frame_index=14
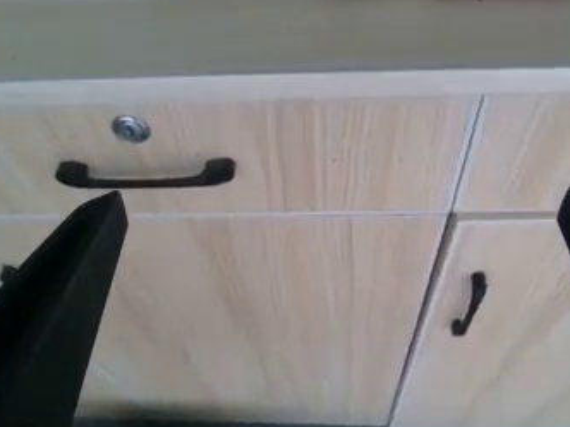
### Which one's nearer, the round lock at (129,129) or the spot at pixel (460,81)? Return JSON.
{"answer": "spot at pixel (460,81)"}

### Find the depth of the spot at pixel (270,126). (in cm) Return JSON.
{"answer_cm": 37.4}

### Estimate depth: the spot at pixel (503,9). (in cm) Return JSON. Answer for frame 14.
{"answer_cm": 34.4}

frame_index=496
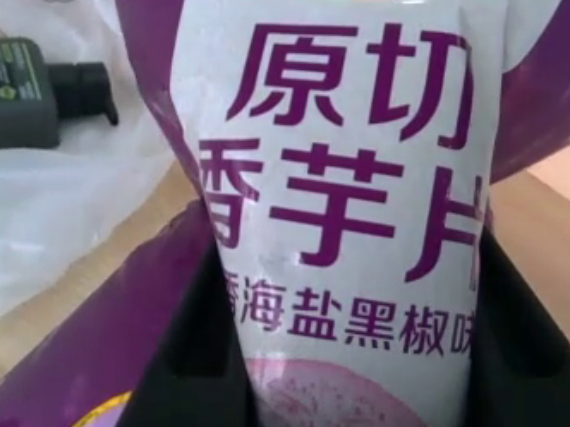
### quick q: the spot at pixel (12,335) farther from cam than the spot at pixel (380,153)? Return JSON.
{"answer": true}

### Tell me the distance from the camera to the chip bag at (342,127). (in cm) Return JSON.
{"answer_cm": 7.0}

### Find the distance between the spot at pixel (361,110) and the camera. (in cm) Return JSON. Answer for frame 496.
{"answer_cm": 7.0}

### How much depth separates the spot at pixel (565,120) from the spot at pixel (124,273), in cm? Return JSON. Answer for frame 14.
{"answer_cm": 24.1}

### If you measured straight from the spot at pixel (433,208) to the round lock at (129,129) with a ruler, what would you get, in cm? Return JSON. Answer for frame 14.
{"answer_cm": 24.0}

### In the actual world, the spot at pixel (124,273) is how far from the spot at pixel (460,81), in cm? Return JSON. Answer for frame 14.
{"answer_cm": 40.6}

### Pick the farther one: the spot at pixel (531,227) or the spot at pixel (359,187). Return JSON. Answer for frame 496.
{"answer": "spot at pixel (531,227)"}

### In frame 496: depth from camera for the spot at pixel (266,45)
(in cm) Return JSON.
{"answer_cm": 7.5}

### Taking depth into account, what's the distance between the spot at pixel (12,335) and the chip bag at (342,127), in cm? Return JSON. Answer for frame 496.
{"answer_cm": 24.4}

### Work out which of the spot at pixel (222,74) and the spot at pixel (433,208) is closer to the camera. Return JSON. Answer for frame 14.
{"answer": "spot at pixel (222,74)"}

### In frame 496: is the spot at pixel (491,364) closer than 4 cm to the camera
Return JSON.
{"answer": false}

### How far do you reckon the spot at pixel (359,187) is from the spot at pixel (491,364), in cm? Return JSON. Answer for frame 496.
{"answer_cm": 3.2}

